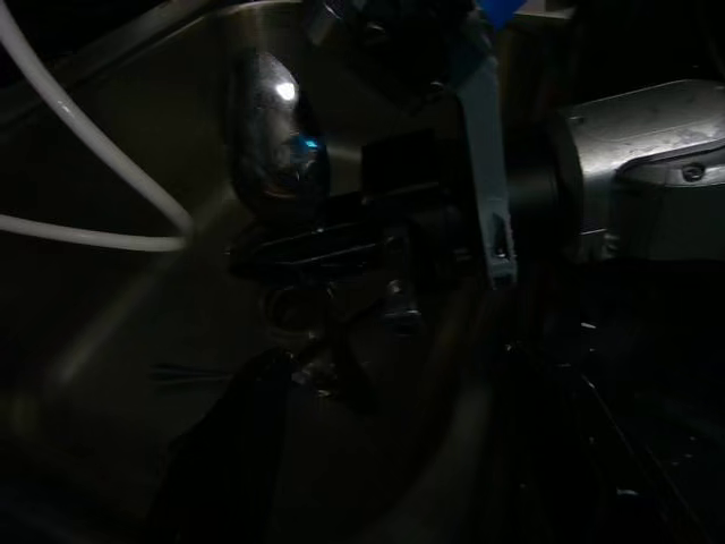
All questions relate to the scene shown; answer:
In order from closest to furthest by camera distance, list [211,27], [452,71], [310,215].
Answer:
[452,71] < [310,215] < [211,27]

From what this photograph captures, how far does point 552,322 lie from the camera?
0.176 m

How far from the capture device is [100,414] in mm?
348

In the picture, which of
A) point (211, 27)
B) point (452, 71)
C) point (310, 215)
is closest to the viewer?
point (452, 71)

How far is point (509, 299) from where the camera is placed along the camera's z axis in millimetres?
188

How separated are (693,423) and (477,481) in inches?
3.04

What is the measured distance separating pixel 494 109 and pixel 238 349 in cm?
31.2

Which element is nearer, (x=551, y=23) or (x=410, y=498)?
(x=410, y=498)

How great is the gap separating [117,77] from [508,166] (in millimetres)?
323

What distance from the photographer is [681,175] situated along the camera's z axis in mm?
134

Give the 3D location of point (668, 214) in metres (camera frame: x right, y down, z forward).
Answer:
(0.092, -0.018, 0.139)

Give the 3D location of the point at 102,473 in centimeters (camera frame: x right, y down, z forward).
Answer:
(-18.5, 14.0, 31.9)

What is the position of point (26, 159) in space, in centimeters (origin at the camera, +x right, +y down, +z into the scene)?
(-22.3, -7.4, 29.7)

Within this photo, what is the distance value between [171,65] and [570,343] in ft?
1.226

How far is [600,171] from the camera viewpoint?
14.1cm

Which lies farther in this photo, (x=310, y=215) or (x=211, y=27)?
(x=211, y=27)

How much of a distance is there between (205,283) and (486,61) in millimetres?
360

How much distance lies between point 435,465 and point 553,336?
0.065 m

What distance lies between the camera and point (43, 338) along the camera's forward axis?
0.355 metres

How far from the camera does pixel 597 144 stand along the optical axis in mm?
143

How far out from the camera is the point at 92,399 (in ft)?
1.167

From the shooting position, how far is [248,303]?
41.2cm
